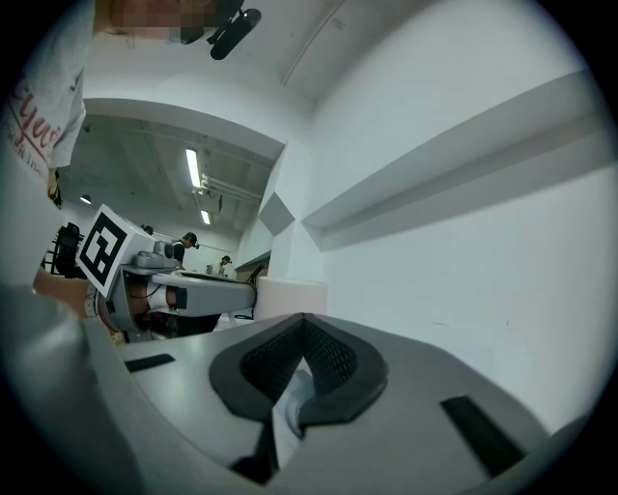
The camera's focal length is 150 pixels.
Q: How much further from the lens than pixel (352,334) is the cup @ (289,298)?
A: 64mm
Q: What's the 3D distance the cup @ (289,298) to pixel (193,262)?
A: 5784mm
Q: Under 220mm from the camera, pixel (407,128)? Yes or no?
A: no
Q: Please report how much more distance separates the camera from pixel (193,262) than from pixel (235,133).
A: 3382mm
